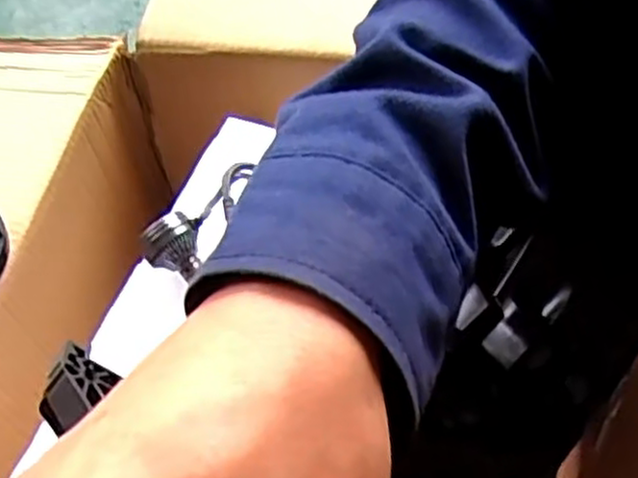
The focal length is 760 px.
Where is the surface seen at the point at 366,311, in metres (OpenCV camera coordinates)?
(0.011, 0.017, 0.179)

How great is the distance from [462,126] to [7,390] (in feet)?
1.217

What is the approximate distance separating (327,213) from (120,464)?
3.03 inches

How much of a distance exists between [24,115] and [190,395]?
0.464 meters

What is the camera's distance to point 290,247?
184 millimetres

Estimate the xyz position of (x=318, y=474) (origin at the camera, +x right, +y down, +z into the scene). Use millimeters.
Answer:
(0, 49, 160)

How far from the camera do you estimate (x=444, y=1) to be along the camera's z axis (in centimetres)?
27.4

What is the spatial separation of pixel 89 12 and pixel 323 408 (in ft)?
3.226

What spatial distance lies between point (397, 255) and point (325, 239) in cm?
2.0

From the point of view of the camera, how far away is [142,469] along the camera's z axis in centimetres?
14.8

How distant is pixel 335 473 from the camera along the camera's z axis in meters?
0.163

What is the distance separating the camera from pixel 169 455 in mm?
150

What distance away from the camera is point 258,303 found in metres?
0.178

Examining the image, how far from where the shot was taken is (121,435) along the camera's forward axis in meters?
0.156

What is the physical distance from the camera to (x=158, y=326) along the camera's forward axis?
450 mm

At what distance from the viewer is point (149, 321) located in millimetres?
449

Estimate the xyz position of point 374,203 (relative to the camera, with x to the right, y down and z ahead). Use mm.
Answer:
(14, -9, 195)

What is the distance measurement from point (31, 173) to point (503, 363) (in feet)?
1.459
